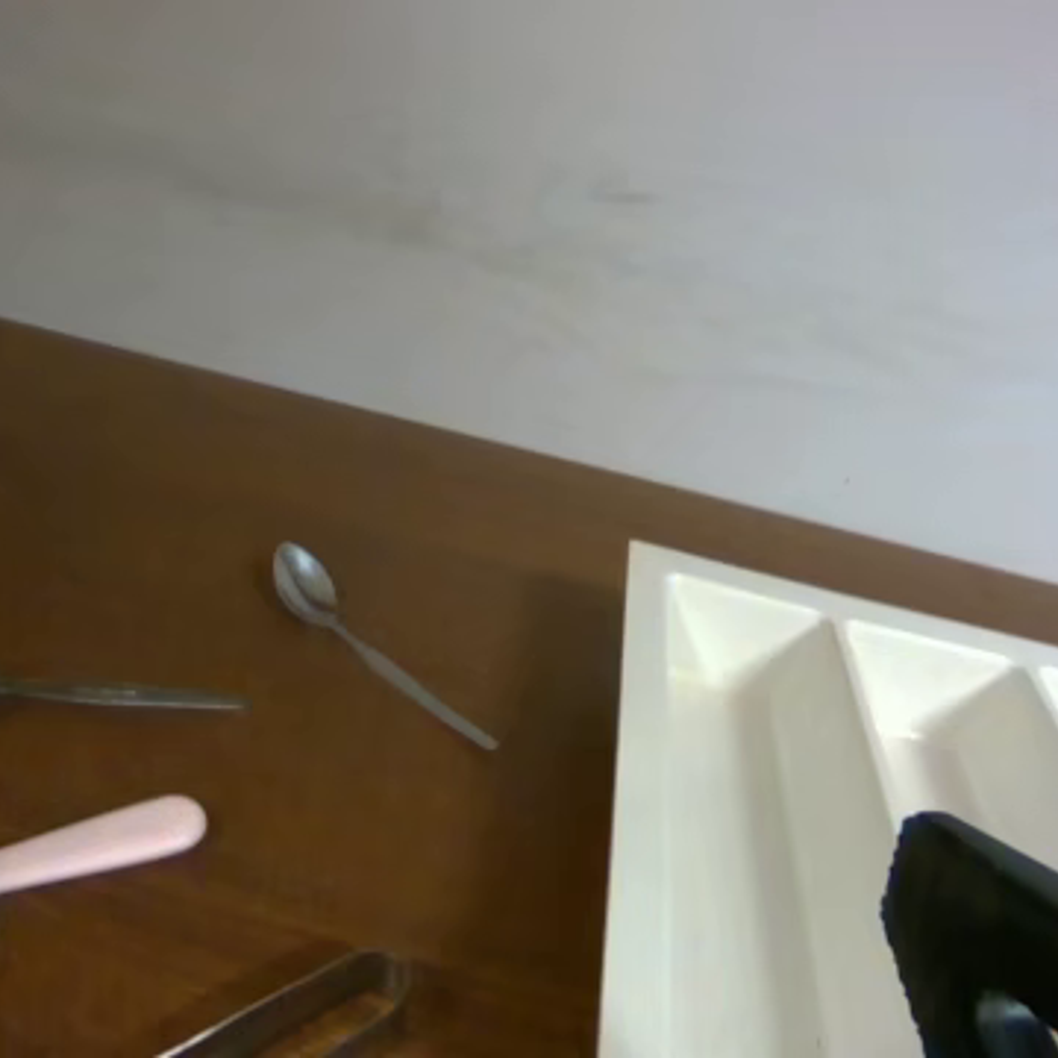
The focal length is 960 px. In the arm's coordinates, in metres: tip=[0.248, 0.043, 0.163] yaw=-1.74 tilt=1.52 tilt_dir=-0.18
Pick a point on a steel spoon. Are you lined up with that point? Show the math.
Steel spoon: at (307, 589)
Going straight down, the gripper lands: below the picture
Gap right in the picture ≈ -0.032 m
Gap up in the picture ≈ 0.305 m
Picture right, in the arm's axes = (cos(yaw), sin(yaw)) = (cos(-1.74), sin(-1.74)) = (-0.168, -0.986)
Picture up, in the arm's axes = (-sin(yaw), cos(yaw)) = (0.986, -0.168)
Move = gap right × picture right + gap up × picture up = -0.032 × (-0.168, -0.986) + 0.305 × (0.986, -0.168) = (0.306, -0.020) m
New position = tip + move = (0.248, 0.043) + (0.306, -0.020) = (0.554, 0.023) m
Distance to move = √(0.306² + (-0.020)²) = 0.307 m
Lined up (within 0.02 m)? 0.307 ≥ 0.02, so no
